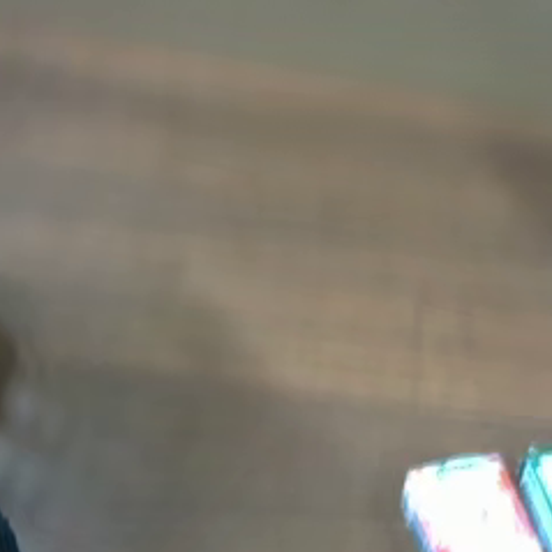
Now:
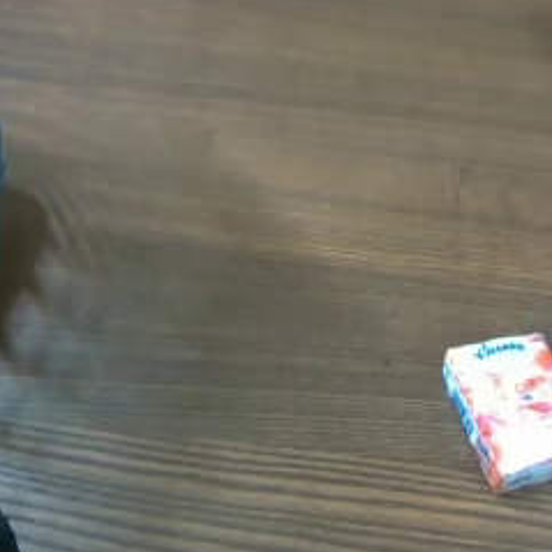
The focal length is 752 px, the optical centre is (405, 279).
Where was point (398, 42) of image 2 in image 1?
[361, 171]
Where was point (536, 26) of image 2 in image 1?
[491, 155]
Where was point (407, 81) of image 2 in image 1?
[369, 209]
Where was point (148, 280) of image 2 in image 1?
[115, 407]
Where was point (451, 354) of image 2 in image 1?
[411, 475]
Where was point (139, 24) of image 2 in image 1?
[115, 155]
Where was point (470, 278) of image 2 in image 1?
[429, 400]
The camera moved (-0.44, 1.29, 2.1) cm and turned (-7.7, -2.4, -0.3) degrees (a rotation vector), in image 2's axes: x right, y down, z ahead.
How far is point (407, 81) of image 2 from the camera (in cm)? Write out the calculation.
Same point in image 1: (369, 209)
Lens distortion: small
Corrected for the turn = (369, 209) rotated by (7.7, 2.4, 0.3) degrees = (401, 105)
Parallax in y = 105 - 81 = 24 px
Pixels from centre = 105 - 279 = -174 px
Depth = (focal length · move down - pixels from centre · move ahead) / parallax = (752 · 1.29 - (-174) · 2.1) / 24 = (970.08 - (-365.4)) / 24 = 1335.48 / 24 = 55.6 cm
